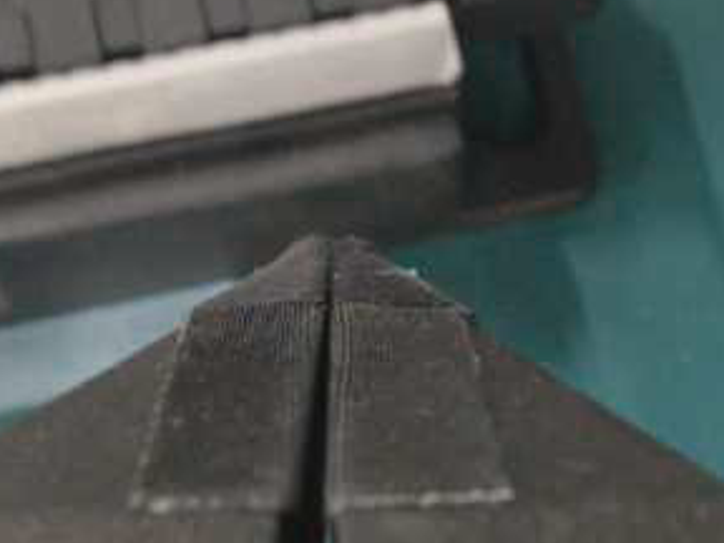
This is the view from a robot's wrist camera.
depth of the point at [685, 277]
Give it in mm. Looks like 353 millimeters.
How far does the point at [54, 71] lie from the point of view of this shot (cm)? Approximately 31.0 centimeters.
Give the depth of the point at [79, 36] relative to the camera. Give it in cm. Looks like 31.1 centimeters.
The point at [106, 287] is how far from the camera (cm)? The point at [106, 287] sits about 34.0 centimeters away.
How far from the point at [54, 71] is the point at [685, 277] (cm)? I get 14.1 centimeters.
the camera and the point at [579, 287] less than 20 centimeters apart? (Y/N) N
